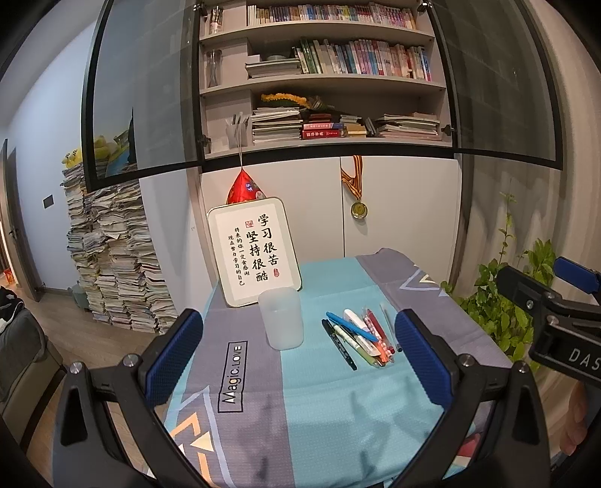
1. What is the depth separation between the surface at column 216, row 102 and the surface at column 121, row 226, the farther of the two?
(A) 0.206 metres
(B) 0.123 metres
(B)
2. distance the surface at column 121, row 226 and the surface at column 198, row 327
(A) 1.144 metres
(B) 11.780 metres
(C) 5.414 metres
(D) 2.488 metres
(A)
3. Estimate the distance that separates the surface at column 216, row 102 and the surface at column 310, row 162.
(A) 0.243 metres
(B) 0.468 metres
(C) 0.065 metres
(D) 0.126 metres
(B)
4. At what distance from the camera does the surface at column 198, row 327 appear?
(A) 0.067 metres
(B) 0.099 metres
(C) 0.146 metres
(B)
